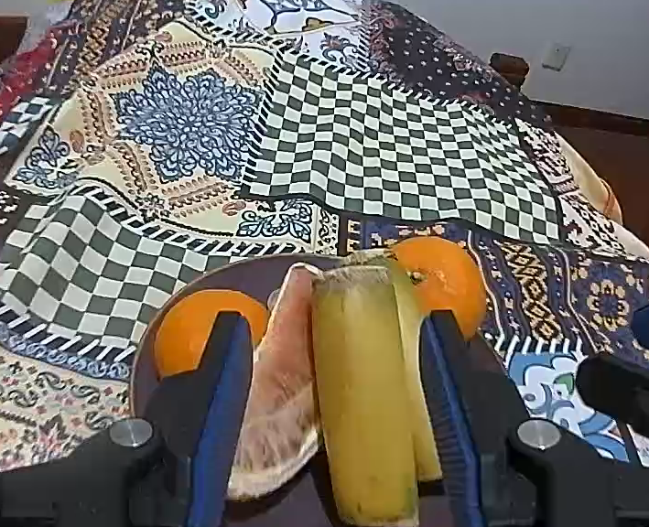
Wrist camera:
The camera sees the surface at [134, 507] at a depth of 7.1 cm.
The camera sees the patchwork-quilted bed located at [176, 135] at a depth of 42.3 cm.
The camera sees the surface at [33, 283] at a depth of 27.3 cm.
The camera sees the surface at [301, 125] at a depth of 47.5 cm.
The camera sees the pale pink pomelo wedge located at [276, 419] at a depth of 22.3 cm.
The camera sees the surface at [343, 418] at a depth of 21.7 cm.
